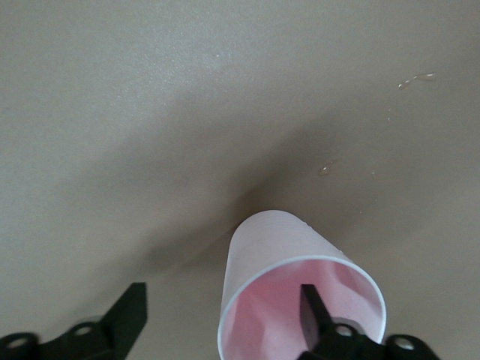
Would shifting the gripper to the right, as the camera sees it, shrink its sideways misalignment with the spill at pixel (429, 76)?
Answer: yes
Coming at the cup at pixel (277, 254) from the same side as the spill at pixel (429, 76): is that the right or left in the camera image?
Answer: right
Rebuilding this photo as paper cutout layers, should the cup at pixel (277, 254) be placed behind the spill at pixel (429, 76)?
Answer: no
